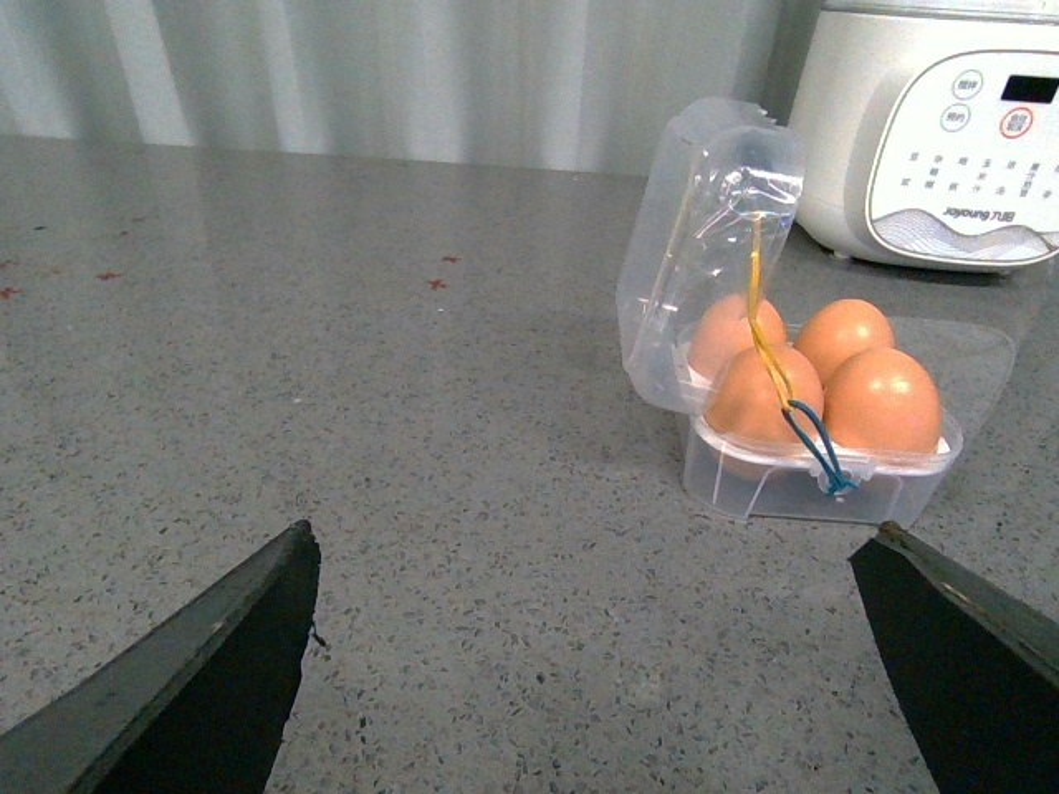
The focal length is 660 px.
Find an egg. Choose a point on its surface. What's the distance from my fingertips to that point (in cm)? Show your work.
Where the fingertips would meet: at (586, 546), depth ≈ 10.2 cm
Egg: at (881, 397), depth ≈ 24.0 cm
Ahead = object depth - fingertip depth = 24.0 - 10.2 = 13.8 cm
Right of the fingertips ≈ 12.0 cm
Down from the fingertips ≈ -2.5 cm
Distance = sqrt(ahead^2 + right^2 + down^2) = sqrt(13.8^2 + 12.0^2 + (-2.5)^2) = 18.5 cm
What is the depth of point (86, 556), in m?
0.225
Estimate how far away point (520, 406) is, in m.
0.318
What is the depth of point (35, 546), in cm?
22.8
